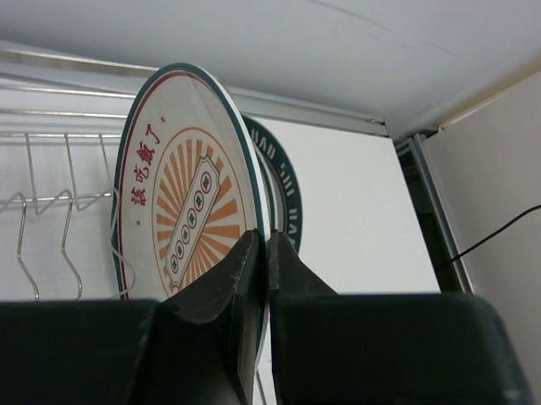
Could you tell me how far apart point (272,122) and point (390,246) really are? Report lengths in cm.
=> 26.8 centimetres.
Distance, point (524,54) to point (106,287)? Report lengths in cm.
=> 77.4 centimetres.
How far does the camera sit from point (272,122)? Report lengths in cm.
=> 52.5 centimetres.
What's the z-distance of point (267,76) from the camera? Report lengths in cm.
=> 55.0 centimetres.
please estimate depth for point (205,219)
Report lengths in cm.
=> 19.6 centimetres.
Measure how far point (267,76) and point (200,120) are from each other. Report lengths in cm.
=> 39.3 centimetres.
